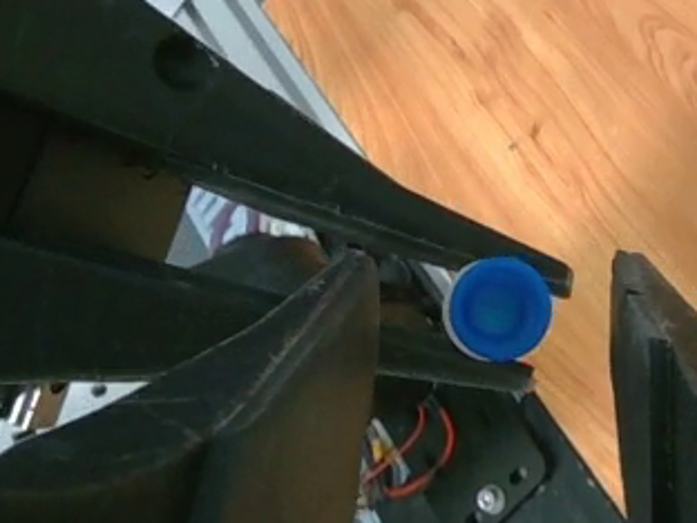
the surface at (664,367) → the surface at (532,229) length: 40 centimeters
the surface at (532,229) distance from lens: 48 centimeters
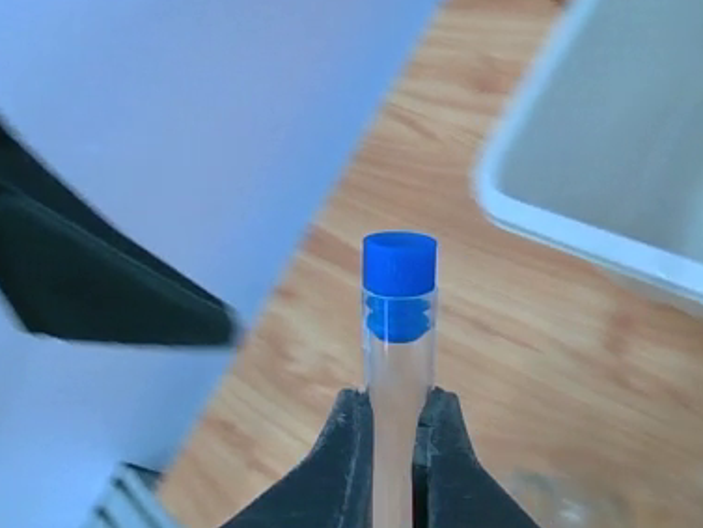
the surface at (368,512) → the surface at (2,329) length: 62 centimeters
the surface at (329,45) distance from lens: 73 centimeters
